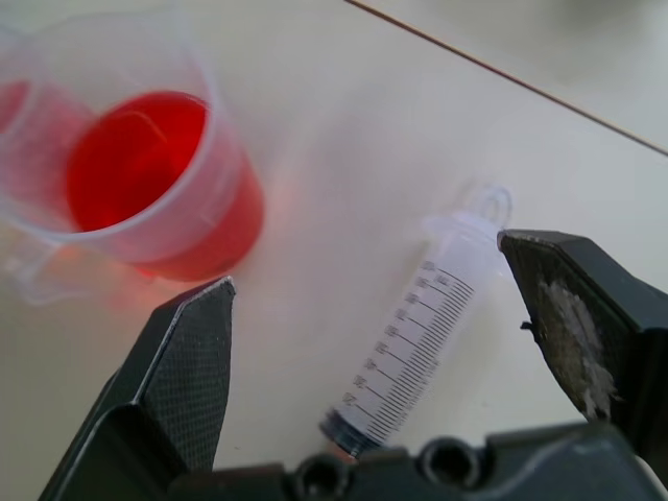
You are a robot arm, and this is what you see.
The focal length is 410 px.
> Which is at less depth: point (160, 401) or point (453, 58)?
point (160, 401)
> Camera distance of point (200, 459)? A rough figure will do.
3 inches
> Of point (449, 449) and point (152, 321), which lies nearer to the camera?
point (449, 449)
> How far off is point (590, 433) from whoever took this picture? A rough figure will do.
2 inches
